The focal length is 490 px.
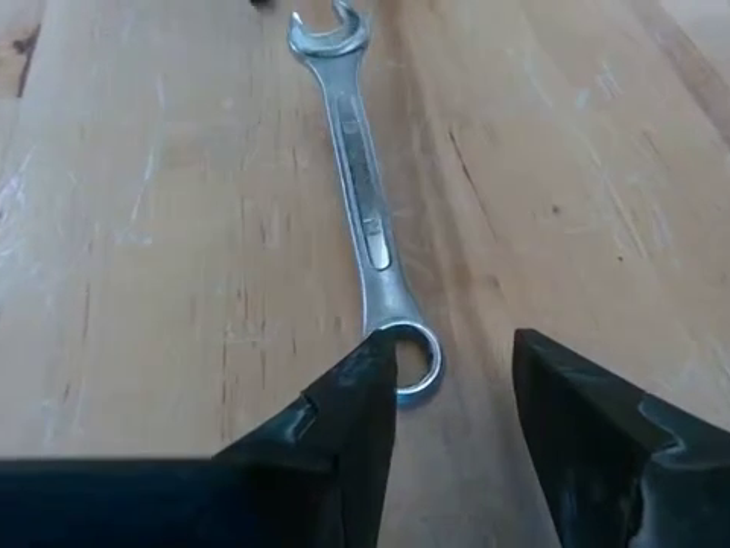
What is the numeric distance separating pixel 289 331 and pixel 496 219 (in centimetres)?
6.0

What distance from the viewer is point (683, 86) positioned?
14.1 centimetres

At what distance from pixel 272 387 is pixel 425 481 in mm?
42

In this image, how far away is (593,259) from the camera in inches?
4.68

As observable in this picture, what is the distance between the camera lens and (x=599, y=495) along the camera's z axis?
65mm

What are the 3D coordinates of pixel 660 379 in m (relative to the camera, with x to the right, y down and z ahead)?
(0.065, 0.023, 0.103)

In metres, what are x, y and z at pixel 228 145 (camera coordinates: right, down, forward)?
(-0.041, -0.039, 0.151)

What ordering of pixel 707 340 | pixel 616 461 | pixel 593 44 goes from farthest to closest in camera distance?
pixel 593 44, pixel 707 340, pixel 616 461

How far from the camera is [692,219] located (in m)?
0.12

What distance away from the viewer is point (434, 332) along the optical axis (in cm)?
11.3

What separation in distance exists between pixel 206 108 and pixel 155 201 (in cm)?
3.6

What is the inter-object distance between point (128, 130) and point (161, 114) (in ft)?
0.04

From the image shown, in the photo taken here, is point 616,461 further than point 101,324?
No

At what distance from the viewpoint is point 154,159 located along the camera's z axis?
150 millimetres

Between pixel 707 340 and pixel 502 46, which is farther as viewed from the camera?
pixel 502 46

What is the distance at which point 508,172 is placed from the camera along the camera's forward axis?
5.22 inches

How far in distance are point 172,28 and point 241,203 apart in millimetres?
81

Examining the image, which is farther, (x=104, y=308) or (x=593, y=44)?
(x=593, y=44)

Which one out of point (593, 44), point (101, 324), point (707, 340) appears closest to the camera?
point (707, 340)

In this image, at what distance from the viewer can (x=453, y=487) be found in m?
0.10

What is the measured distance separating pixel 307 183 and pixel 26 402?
3.34 inches

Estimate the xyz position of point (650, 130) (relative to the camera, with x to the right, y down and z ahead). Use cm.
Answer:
(8.2, -4.1, 13.5)

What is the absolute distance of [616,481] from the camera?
0.199 ft
